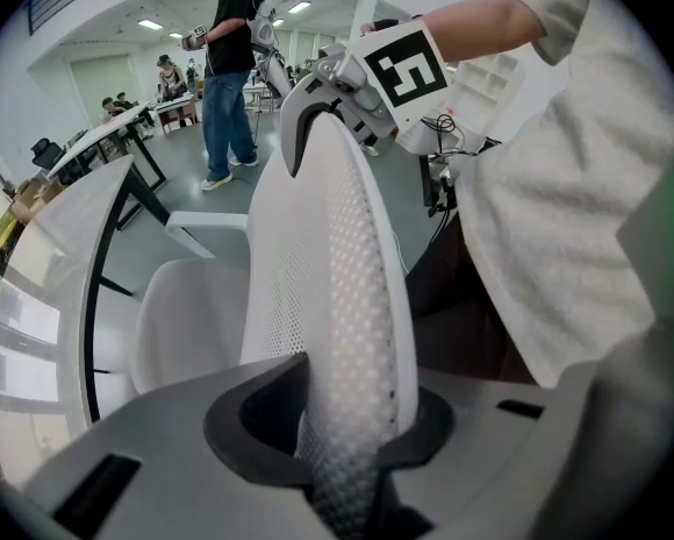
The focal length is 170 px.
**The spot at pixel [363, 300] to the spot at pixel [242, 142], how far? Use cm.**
Roughly 182.9 cm.

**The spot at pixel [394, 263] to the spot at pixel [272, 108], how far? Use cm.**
Roughly 398.5 cm.

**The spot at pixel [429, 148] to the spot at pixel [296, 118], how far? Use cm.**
Roughly 302.3 cm.

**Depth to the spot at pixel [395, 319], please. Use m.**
I'd say 0.068 m.

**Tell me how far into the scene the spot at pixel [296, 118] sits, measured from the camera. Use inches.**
Approximately 5.7 in.

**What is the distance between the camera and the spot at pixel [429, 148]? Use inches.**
The camera is 86.6 in from the spot at pixel [429, 148].

